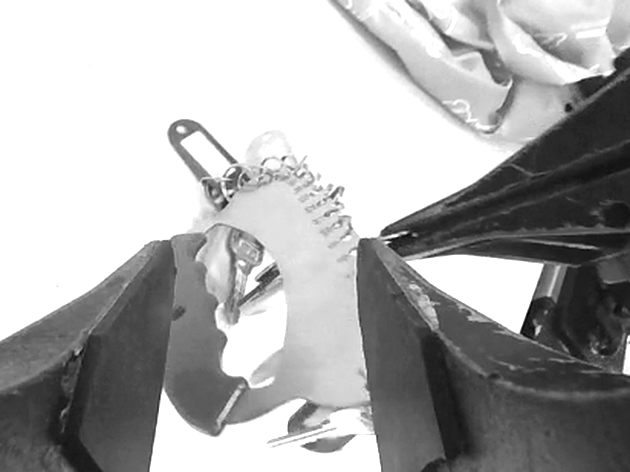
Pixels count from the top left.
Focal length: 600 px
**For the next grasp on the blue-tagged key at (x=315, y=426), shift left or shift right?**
The blue-tagged key at (x=315, y=426)? right.

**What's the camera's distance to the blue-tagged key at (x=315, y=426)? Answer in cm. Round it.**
Close to 17 cm.

